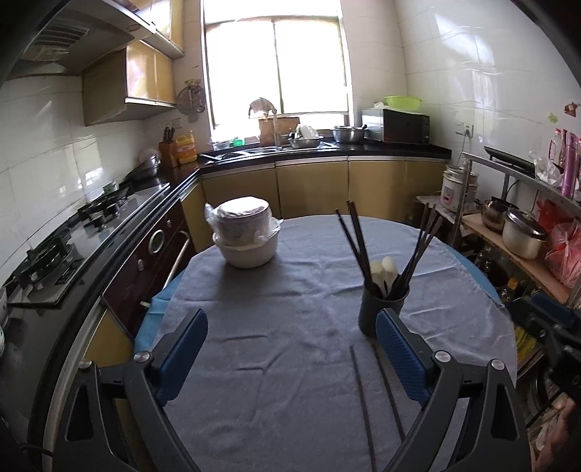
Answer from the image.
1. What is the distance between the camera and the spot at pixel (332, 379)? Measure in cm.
Approximately 31.2 cm.
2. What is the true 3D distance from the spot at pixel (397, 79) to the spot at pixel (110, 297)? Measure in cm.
Roughly 235.1 cm in a straight line.
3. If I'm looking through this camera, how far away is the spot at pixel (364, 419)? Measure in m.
Around 0.243 m.
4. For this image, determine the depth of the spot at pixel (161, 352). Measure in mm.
I'd say 73 mm.
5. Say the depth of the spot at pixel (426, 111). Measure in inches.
The spot at pixel (426, 111) sits about 51.8 in away.
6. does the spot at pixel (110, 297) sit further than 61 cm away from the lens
no
